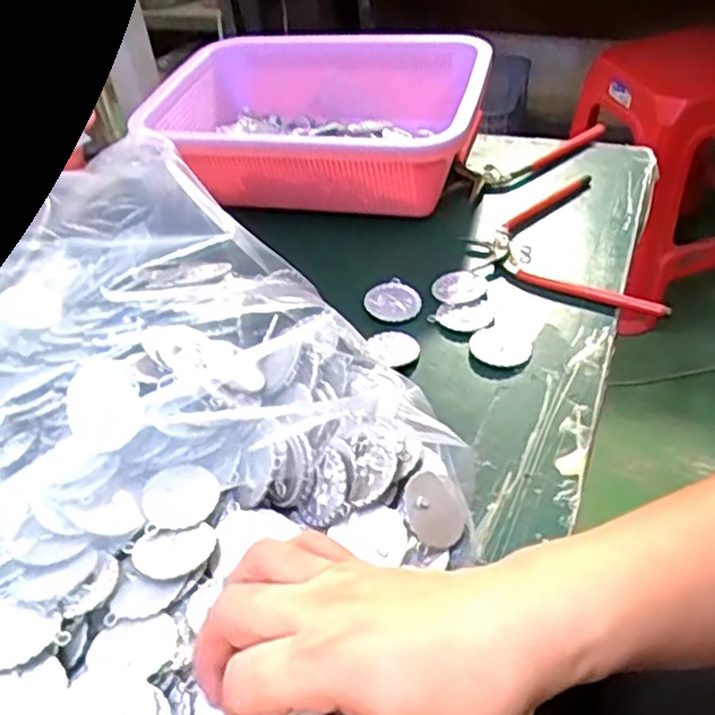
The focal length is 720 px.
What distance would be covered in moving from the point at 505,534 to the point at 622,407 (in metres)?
1.063

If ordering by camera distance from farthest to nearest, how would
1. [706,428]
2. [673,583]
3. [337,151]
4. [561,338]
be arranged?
[706,428] → [337,151] → [561,338] → [673,583]

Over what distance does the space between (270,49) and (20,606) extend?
1.692 feet

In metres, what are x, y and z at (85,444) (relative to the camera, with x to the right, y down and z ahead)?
(-0.137, 0.043, 0.363)

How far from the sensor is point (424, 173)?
1.690ft

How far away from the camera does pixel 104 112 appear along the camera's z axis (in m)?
0.715

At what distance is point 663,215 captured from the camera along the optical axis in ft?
4.465

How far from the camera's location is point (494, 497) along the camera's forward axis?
1.232ft

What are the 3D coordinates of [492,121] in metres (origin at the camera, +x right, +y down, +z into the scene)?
(0.297, -0.519, 1.591)

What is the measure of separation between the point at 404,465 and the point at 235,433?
8.7cm

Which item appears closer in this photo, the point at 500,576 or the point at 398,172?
the point at 500,576

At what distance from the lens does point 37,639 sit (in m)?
0.301

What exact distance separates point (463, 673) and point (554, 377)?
23.0 centimetres

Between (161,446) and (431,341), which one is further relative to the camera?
(431,341)

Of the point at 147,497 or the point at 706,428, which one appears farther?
the point at 706,428

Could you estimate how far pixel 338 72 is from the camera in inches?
25.58

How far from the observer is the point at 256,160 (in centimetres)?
54.2

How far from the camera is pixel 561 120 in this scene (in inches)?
83.57

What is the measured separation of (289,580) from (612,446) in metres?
1.140

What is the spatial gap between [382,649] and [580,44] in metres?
1.916

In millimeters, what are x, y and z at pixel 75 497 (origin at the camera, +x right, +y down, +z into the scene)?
(-136, 68, 350)

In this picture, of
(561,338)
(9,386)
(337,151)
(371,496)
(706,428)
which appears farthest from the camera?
(706,428)

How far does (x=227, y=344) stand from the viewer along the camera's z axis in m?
0.395
